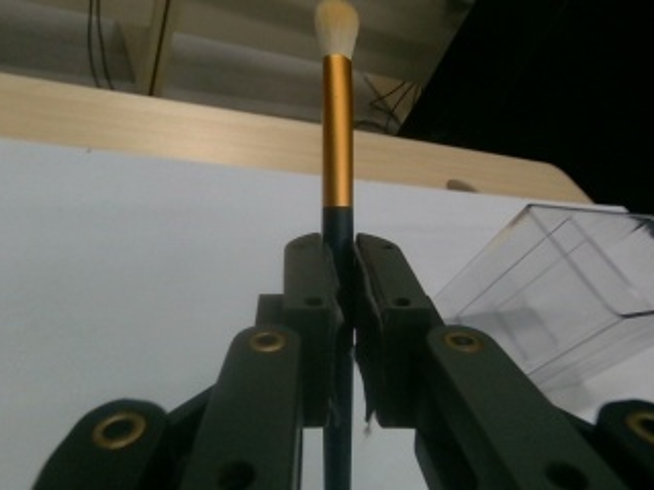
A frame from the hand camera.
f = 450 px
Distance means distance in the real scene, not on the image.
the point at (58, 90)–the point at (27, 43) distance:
1215 millimeters
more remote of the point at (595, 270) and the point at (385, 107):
the point at (385, 107)
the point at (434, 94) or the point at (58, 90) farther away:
the point at (434, 94)
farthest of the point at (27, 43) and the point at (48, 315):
the point at (27, 43)
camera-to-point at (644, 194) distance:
1131 millimeters
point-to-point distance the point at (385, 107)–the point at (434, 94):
801 millimeters
